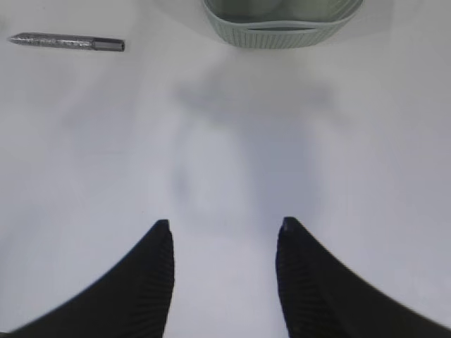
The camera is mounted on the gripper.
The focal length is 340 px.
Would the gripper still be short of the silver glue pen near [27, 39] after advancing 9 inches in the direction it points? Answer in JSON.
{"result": true}
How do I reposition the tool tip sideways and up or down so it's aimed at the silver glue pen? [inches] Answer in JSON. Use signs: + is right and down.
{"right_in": -8.5, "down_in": -1.2}
